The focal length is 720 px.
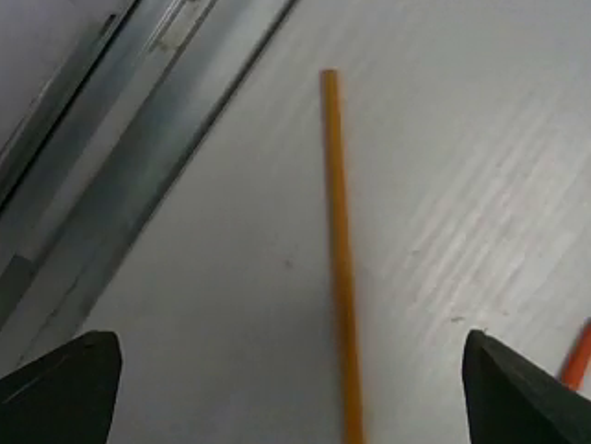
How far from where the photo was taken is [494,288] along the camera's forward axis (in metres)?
0.215

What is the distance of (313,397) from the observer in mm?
217

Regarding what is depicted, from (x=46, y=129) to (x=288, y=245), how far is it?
77 millimetres

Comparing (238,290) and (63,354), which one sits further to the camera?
(238,290)

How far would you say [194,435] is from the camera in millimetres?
218

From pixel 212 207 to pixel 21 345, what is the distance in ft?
0.234

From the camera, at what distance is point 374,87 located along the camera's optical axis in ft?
0.701

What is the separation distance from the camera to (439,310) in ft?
0.708

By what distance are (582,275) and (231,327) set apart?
0.108 meters

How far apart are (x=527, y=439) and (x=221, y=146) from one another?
13.7cm

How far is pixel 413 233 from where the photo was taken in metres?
0.215

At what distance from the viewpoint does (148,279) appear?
216mm

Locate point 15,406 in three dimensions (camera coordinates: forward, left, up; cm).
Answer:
(10.0, 3.9, -2.6)

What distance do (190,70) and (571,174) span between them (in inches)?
4.61

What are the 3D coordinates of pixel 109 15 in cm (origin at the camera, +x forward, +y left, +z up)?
(20.9, 5.2, 5.8)

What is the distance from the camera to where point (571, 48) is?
8.38 inches

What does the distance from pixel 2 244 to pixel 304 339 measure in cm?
9.4

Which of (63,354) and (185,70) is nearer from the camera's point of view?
(63,354)

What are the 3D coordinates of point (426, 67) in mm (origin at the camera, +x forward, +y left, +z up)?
(213, -38, 45)

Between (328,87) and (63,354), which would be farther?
(328,87)

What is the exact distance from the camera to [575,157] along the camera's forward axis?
0.702ft
